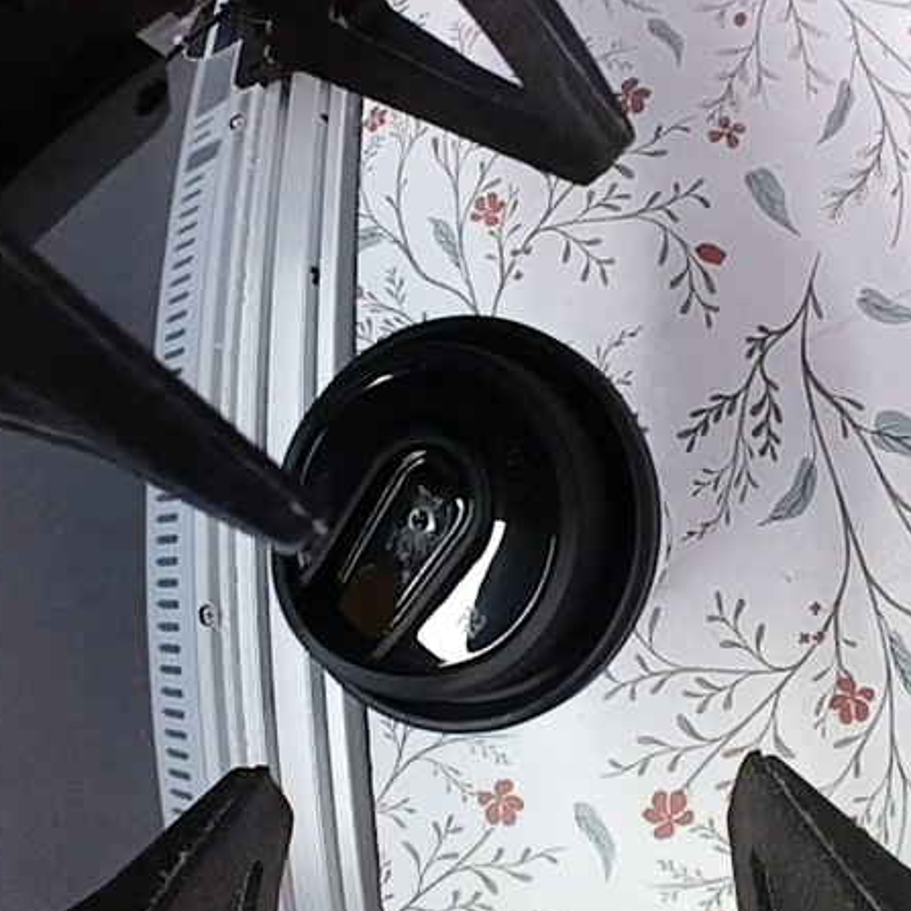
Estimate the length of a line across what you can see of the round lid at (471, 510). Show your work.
Actual span ≈ 8.6 cm
Endpoints: (443, 730), (497, 320)
Span in pixels = √((497 − 443)² + (730 − 320)²) = 414 px
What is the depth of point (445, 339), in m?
0.14
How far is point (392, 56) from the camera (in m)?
0.12
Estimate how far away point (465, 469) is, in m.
0.13
